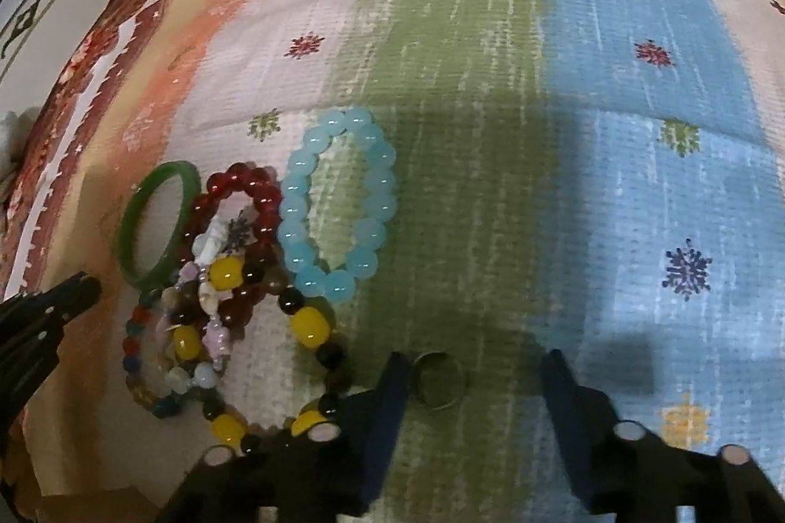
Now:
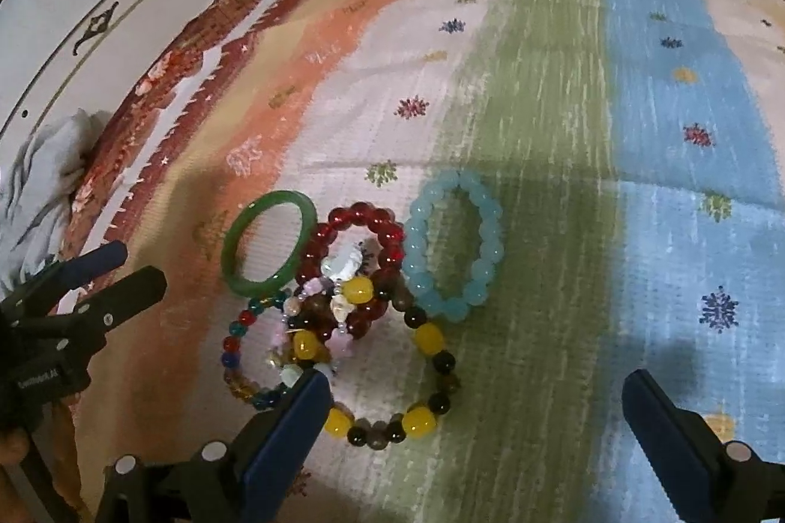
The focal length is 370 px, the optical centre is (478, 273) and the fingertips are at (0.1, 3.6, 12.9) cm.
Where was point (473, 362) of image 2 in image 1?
[367, 352]
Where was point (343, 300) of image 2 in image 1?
[210, 288]
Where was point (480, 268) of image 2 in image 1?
[366, 231]
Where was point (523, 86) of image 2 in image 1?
[434, 7]
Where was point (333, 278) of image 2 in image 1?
[198, 262]
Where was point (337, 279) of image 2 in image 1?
[201, 263]
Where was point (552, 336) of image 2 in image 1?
[463, 315]
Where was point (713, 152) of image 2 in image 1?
[674, 72]
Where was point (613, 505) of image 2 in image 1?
[552, 520]
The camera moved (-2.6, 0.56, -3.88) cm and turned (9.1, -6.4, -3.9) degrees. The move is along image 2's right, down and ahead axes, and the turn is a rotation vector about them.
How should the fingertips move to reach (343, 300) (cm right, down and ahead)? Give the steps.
Same point in image 1: (210, 288)
Lens distortion: too large to triangulate
Depth ≈ 15.7 cm
Right of the camera ≈ -6.0 cm
Down from the camera ≈ 1.2 cm
From the fingertips = (right, down, depth) − fingertips = (-6.0, 1.2, 15.7) − (0.1, 3.6, 12.9) = (-6.1, -2.4, 2.8) cm
Between the fingers? no
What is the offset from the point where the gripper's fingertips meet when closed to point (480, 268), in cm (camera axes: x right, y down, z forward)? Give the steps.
Same point in image 1: (366, 231)
Lens distortion: small
Without the rotation = (366, 231) rotated by (-9.1, 6.4, 3.9) degrees = (411, 284)
Shift in x = 411 − 480 = -69 px
Pixels from centre = 411 − 478 = -67 px
Depth = (focal length × move right − pixels from centre × move ahead) / shift = (370 × (-2.6) − (-67) × (-3.88)) / (-69) = (-962 − 259.96) / (-69) = -1221.96 / (-69) = 17.7 cm
Right of the camera = (x − centre x) × depth / focal length = (480 − 478) × 17.7 / 370 = 0.1 cm
Down from the camera = (y − centre y) × depth / focal length = (268 − 273) × 17.7 / 370 = -0.2 cm
From the fingertips = (right, down, depth) − fingertips = (0.1, -0.2, 17.7) − (0.1, 3.6, 12.9) = (0.0, -3.8, 4.8) cm
Between the fingers? no
